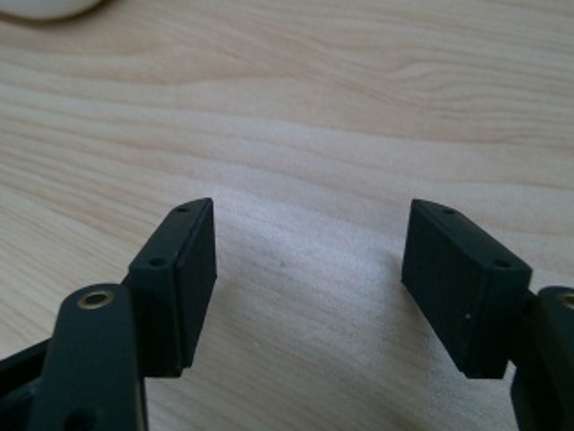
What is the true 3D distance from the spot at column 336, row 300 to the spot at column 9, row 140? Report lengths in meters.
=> I get 0.131 metres.
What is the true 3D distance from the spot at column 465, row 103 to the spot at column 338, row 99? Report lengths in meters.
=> I get 0.045 metres.
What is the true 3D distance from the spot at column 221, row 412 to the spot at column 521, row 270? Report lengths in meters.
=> I get 0.075 metres.
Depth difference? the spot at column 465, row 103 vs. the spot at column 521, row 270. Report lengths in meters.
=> Estimated 0.074 metres.
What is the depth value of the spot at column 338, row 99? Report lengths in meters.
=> Maybe 0.143 metres.
